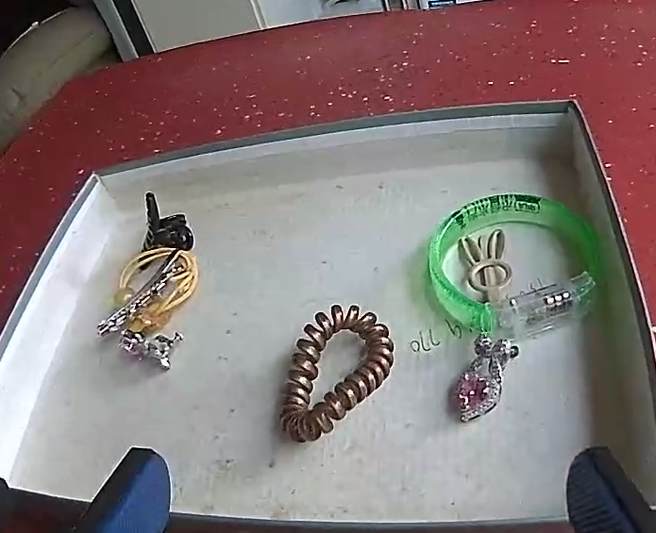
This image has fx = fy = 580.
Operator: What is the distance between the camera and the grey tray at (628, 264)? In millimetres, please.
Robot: 195 millimetres
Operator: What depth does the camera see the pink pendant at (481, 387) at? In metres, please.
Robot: 0.20 metres
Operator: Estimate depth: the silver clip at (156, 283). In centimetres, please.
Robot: 29 centimetres
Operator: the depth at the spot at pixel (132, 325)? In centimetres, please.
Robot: 28 centimetres
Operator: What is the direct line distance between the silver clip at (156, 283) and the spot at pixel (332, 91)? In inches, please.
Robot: 8 inches
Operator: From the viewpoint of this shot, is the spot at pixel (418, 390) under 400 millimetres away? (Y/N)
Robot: Y
